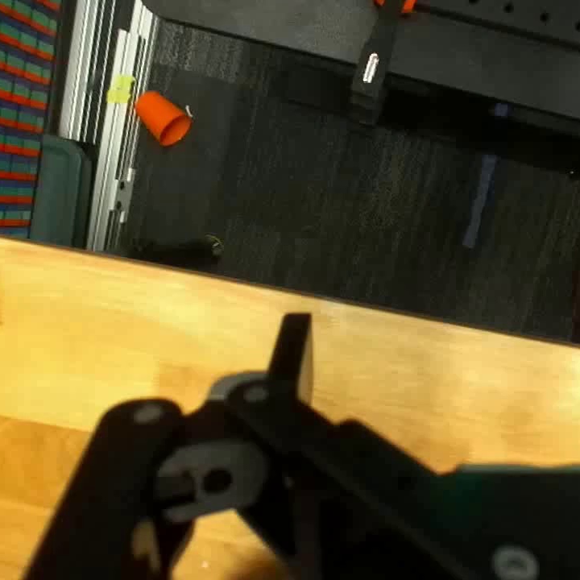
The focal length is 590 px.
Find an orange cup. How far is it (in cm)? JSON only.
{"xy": [163, 118], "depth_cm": 119.4}
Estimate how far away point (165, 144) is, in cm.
122.9
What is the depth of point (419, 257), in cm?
126.8
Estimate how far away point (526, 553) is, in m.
0.071
